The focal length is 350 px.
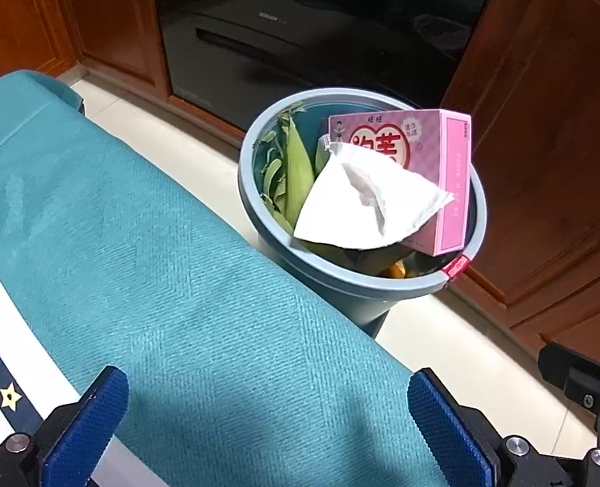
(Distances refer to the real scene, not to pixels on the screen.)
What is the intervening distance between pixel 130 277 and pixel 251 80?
0.522m

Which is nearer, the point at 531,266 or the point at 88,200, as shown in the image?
the point at 88,200

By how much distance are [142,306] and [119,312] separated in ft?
0.040

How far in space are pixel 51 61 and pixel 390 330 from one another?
122.1cm

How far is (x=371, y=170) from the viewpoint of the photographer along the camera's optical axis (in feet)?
0.898

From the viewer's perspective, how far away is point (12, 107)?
219 mm

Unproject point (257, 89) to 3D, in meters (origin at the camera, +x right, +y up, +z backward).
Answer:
(-0.070, 0.279, -0.582)

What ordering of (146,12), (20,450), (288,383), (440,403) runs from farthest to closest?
(146,12) > (288,383) > (440,403) > (20,450)

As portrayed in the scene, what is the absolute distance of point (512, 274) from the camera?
480 mm

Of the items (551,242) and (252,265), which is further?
(551,242)

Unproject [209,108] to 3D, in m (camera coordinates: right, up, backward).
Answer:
(-0.194, 0.306, -0.719)

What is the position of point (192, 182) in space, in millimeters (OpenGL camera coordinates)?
(-257, 152, -811)

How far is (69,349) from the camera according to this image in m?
0.134

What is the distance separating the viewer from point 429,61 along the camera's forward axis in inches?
14.02

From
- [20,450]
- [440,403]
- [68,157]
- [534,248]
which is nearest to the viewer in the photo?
[20,450]

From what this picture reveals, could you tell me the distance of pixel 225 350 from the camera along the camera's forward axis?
148mm

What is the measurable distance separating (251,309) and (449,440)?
0.108 metres

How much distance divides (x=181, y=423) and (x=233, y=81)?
621 mm

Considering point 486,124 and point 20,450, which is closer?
point 20,450

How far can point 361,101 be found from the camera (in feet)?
1.096

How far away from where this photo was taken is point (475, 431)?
68mm

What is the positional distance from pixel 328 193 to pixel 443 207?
0.094m

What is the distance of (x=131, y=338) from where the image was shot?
14.3 centimetres
